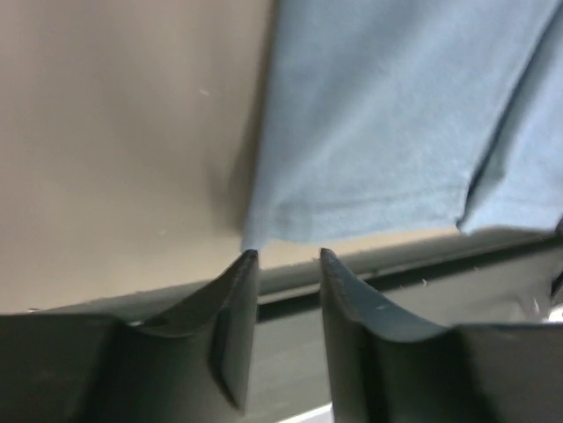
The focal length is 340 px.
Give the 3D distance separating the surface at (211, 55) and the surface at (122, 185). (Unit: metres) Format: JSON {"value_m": 0.058}
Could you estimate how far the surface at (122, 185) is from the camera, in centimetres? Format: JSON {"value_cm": 13.0}
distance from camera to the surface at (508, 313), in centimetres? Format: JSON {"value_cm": 33.8}
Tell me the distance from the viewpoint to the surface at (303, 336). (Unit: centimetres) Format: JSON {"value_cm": 22.5}
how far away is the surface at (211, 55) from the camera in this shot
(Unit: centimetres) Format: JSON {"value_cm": 11.8}
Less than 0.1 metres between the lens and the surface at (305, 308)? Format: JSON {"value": false}
